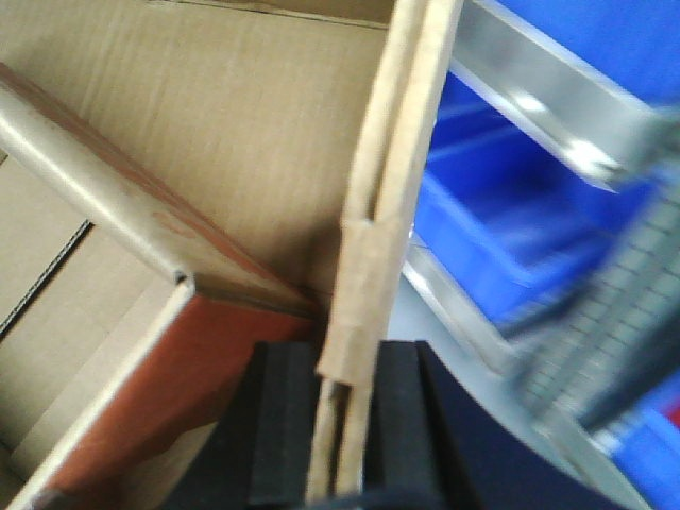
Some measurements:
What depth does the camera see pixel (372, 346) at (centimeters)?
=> 9.7cm
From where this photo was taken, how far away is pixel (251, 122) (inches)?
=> 11.5in
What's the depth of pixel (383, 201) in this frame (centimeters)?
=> 10.1cm
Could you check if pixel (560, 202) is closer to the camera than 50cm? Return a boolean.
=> false
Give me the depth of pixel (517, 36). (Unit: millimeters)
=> 588mm
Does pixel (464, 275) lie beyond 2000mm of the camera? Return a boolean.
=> false
